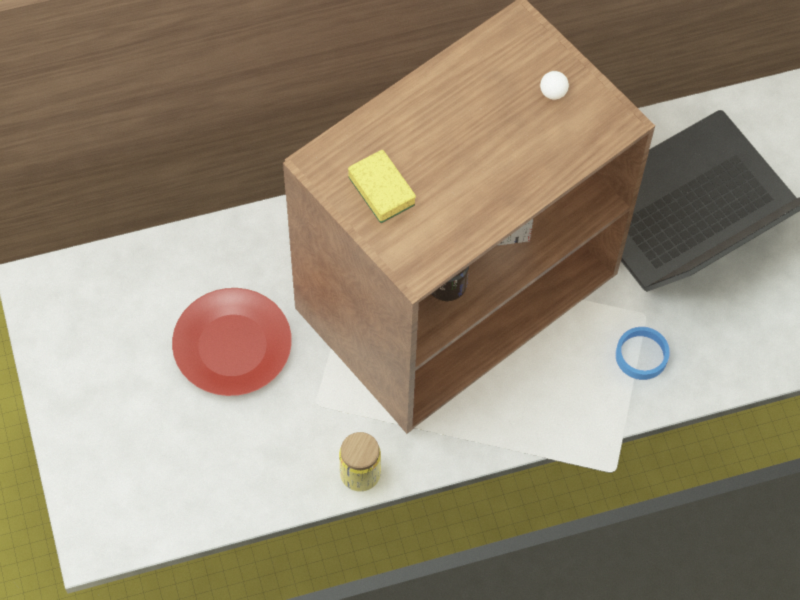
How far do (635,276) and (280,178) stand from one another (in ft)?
2.440

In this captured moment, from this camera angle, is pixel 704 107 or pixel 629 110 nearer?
pixel 629 110

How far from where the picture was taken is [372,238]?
2.798 m

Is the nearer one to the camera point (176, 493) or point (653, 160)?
point (176, 493)

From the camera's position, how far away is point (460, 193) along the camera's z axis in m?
2.834

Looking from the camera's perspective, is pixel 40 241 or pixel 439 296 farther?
pixel 40 241

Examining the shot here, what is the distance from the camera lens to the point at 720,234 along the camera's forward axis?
11.033 ft

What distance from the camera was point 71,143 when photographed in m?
3.321

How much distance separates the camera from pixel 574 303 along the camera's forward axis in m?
3.298

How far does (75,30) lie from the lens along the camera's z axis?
3.037 metres

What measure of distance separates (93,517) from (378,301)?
64.3cm

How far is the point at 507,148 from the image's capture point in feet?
9.419

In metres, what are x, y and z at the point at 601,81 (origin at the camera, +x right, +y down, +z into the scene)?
(0.314, -0.340, 2.927)

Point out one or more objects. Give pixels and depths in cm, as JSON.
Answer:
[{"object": "plate", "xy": [231, 341], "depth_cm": 326.4}, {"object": "jar", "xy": [360, 461], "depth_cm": 305.6}]

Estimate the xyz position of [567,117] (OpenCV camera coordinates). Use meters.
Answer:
(0.258, -0.281, 2.897)

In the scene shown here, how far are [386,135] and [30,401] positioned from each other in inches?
32.11

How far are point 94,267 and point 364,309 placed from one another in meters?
0.612

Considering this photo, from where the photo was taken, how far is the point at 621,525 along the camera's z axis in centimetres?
267.5
